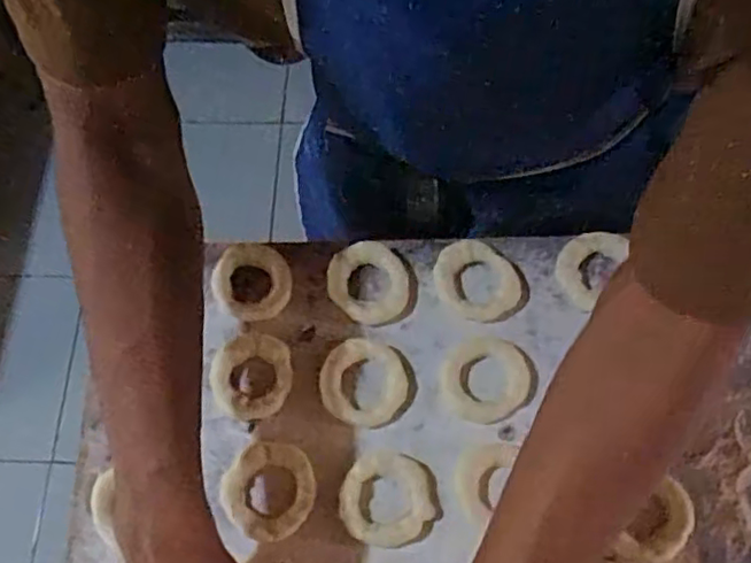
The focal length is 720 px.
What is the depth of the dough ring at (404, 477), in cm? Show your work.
Edges: (338, 508), (438, 508)
True size ≈ 6.7 cm
Size in pixels = 438 - 338 = 100 px
Depth = focal length * true size / size in pixels = 720 * 6.7 / 100 = 48.2 cm
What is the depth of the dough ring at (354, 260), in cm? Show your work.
Edges: (326, 283), (411, 283)
True size ≈ 6.4 cm
Size in pixels = 411 - 326 = 85 px
Depth = focal length * true size / size in pixels = 720 * 6.4 / 85 = 54.2 cm
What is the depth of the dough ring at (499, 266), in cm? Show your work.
Edges: (434, 280), (523, 280)
True size ≈ 6.7 cm
Size in pixels = 523 - 434 = 89 px
Depth = focal length * true size / size in pixels = 720 * 6.7 / 89 = 54.2 cm
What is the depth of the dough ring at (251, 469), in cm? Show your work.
Edges: (267, 441), (267, 542)
True size ≈ 6.8 cm
Size in pixels = 542 - 441 = 101 px
Depth = focal length * true size / size in pixels = 720 * 6.8 / 101 = 48.5 cm
